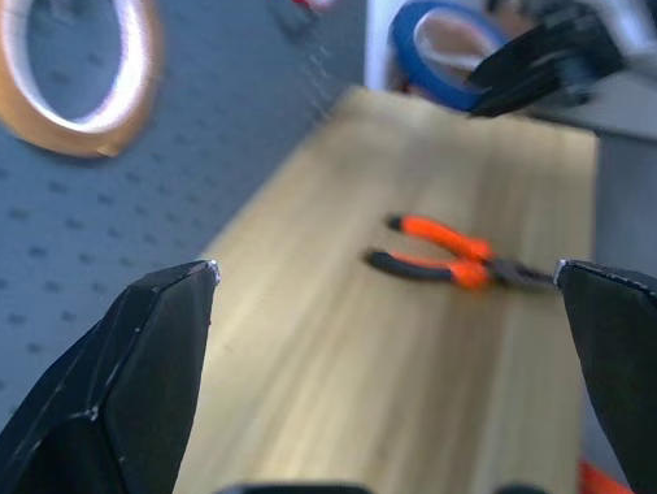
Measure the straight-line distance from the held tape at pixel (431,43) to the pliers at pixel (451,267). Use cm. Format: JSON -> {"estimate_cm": 16.2}
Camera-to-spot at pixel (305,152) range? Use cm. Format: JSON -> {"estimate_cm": 51.3}
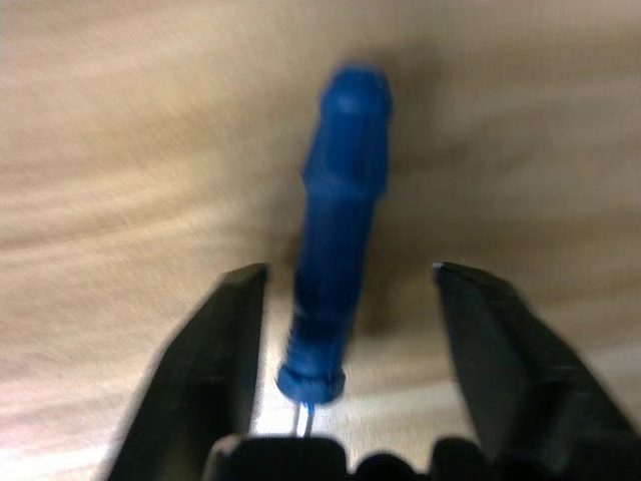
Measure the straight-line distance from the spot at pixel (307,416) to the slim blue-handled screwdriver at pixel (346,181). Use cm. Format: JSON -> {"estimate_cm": 7.4}
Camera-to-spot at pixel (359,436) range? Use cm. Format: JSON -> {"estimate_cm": 12.4}
